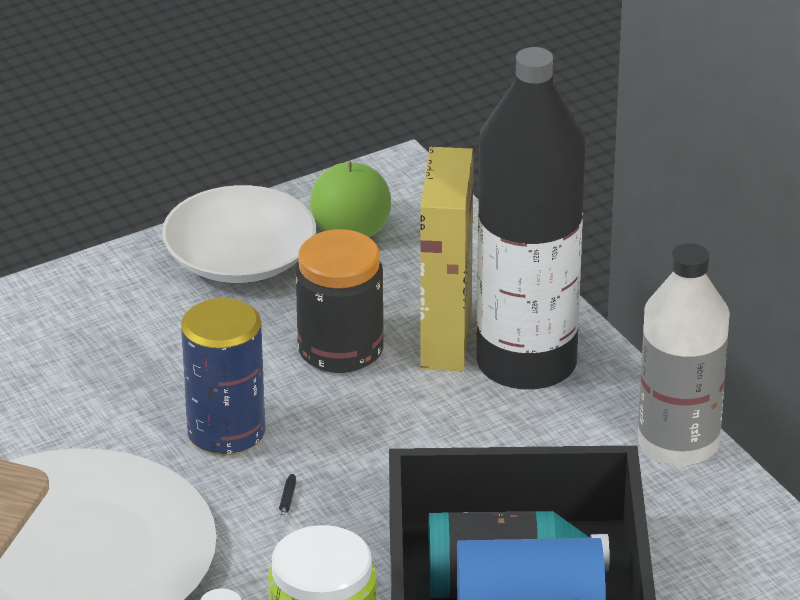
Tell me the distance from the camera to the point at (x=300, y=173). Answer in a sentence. The camera is 13.9 ft from the point at (x=300, y=173).
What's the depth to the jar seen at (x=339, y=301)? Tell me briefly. Roughly 8.7 ft.
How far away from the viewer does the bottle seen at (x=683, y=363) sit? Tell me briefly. Somewhere near 8.3 ft.
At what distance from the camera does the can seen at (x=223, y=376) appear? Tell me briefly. About 8.4 ft.
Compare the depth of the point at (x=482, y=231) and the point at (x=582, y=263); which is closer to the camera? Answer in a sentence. The point at (x=482, y=231) is nearer.
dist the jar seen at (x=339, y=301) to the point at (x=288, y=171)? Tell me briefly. About 5.2 ft.
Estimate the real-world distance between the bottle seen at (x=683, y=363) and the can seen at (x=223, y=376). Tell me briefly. Around 1.2 ft.
